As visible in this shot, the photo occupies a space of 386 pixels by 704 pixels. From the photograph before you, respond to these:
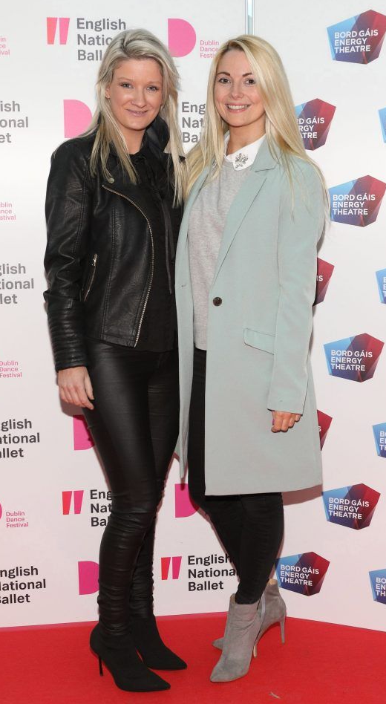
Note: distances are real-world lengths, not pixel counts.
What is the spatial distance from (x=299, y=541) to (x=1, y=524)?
3.82ft

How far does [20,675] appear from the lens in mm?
2306

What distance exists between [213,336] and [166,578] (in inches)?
46.6

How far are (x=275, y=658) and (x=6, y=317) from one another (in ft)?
5.11

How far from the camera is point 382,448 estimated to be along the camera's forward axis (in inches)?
103

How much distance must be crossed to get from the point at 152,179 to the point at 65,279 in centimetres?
44

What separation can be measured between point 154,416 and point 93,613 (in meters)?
0.98

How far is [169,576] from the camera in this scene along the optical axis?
9.02 ft

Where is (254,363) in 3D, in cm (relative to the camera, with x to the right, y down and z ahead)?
(18, 3, 205)

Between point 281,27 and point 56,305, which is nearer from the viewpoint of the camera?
point 56,305

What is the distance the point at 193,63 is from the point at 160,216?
74 centimetres

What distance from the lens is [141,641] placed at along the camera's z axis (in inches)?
90.9

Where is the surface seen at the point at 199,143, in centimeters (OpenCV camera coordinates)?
(2, -71, 233)

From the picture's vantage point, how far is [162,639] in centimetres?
254

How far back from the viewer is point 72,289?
2.06 meters

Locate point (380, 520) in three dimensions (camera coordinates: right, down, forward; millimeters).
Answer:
(723, 648, 2653)

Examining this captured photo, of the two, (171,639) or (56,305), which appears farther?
(171,639)

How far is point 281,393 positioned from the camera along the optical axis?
2.01 m

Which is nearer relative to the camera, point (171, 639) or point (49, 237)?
point (49, 237)

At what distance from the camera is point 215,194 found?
6.99 feet

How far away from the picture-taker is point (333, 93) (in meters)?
2.50
